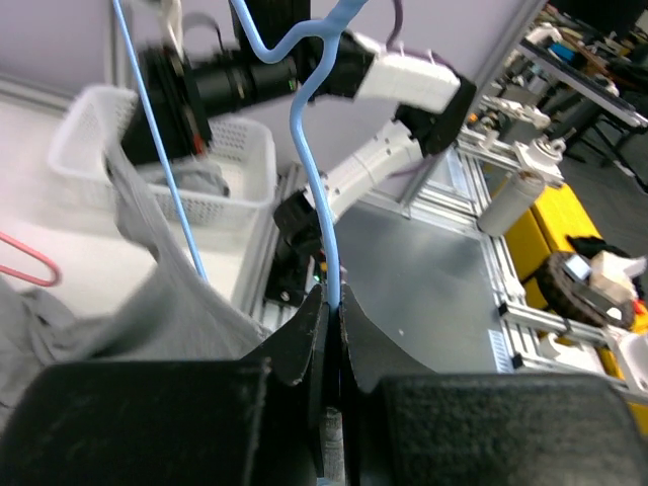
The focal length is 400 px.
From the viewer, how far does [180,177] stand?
676mm

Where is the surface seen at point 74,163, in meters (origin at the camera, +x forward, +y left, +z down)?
(0.647, 0.421, -0.133)

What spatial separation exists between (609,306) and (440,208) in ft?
2.289

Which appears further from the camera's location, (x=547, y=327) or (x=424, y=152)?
(x=547, y=327)

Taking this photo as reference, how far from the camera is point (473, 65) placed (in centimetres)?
76.6

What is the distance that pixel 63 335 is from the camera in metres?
0.523

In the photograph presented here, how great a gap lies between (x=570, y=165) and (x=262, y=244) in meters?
4.542

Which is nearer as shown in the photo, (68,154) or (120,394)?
(120,394)

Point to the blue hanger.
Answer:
(314, 172)

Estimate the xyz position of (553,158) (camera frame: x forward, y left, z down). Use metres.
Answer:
(1.316, -0.752, -0.286)

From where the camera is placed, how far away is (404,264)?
0.866 meters

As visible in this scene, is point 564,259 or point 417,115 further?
point 564,259

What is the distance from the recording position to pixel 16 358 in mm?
487

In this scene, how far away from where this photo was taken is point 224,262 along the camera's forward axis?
69.8cm

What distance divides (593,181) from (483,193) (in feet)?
12.474

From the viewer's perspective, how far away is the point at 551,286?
127.8cm

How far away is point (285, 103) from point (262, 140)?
105 millimetres

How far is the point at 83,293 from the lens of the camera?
57.1 centimetres
